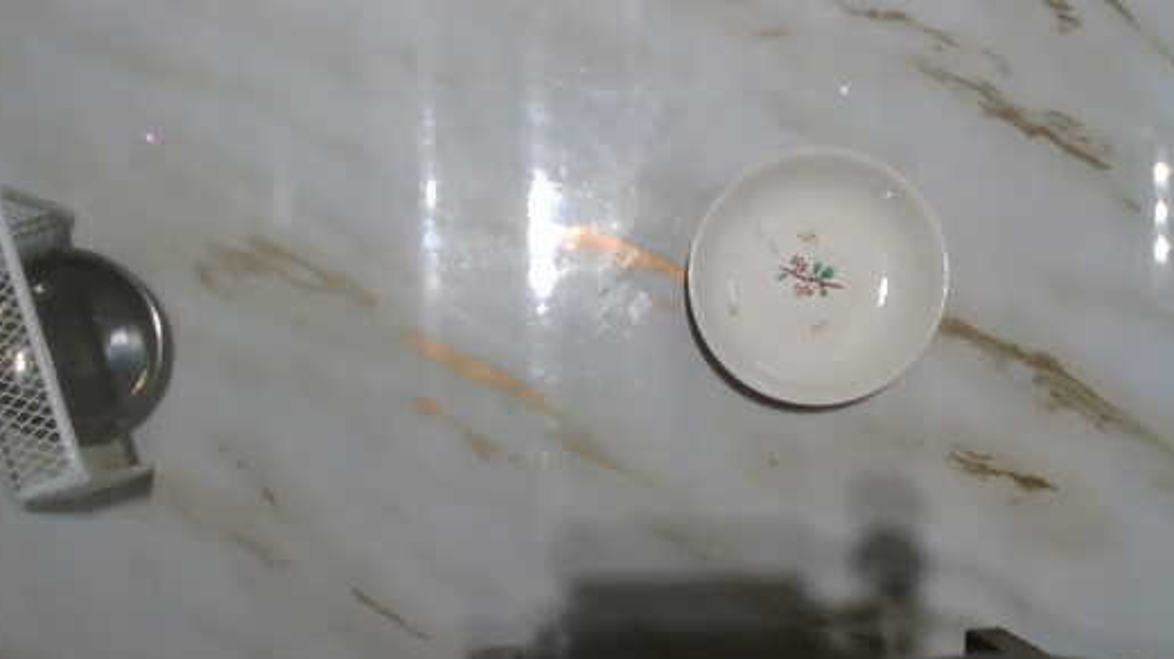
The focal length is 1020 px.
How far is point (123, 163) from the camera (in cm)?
42.5
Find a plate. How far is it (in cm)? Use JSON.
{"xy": [818, 256], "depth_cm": 41.8}
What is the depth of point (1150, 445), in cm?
42.8
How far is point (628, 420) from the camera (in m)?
0.427
